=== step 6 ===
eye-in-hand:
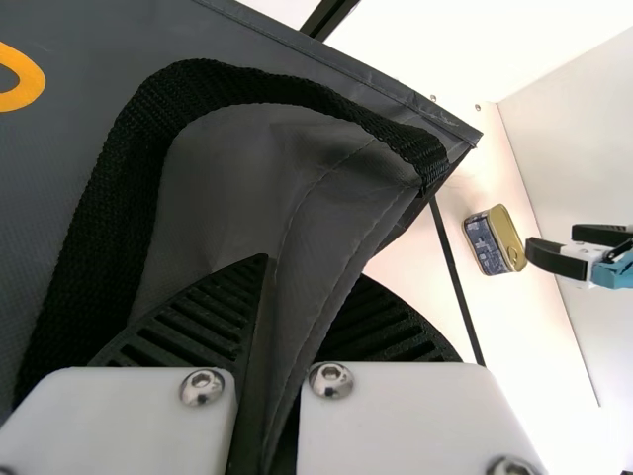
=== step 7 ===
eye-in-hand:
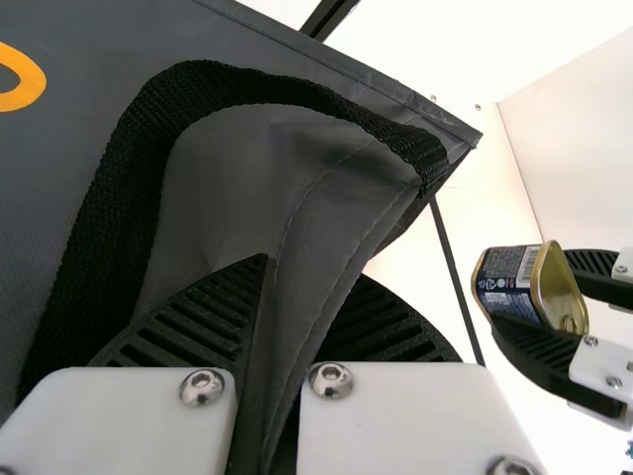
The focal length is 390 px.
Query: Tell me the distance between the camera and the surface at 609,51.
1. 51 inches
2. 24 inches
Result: 2
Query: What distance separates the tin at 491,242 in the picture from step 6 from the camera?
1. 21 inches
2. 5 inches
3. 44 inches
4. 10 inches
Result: 1
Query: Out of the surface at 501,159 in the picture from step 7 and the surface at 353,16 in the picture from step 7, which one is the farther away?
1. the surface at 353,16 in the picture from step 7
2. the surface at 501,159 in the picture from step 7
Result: 2
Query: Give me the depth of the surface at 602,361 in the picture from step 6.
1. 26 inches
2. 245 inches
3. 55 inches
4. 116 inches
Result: 1
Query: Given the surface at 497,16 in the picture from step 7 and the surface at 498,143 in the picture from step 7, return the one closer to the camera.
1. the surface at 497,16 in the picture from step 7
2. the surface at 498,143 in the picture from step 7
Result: 1
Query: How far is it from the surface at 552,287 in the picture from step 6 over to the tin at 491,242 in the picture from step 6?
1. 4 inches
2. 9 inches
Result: 2
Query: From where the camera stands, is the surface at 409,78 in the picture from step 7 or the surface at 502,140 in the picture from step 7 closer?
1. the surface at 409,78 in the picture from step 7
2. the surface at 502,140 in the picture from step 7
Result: 1
